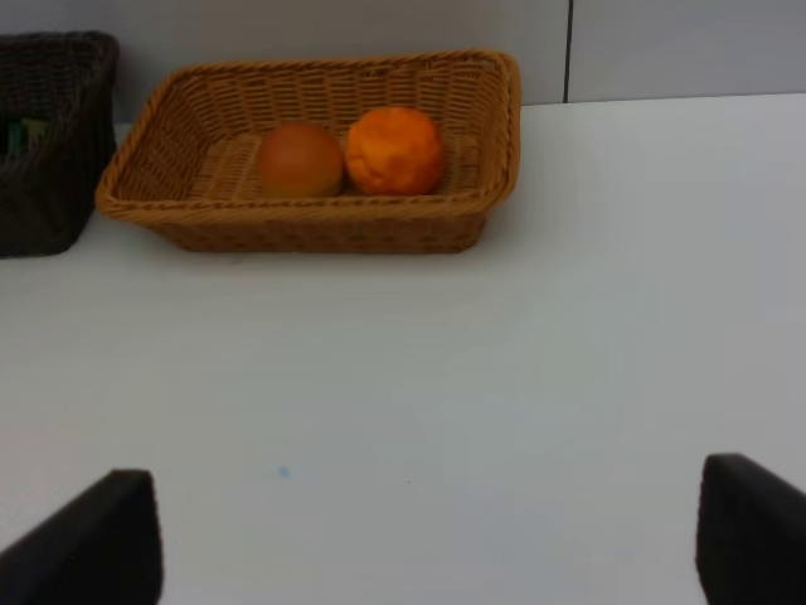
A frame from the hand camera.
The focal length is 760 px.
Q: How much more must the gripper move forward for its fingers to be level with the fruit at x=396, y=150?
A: 440 mm.
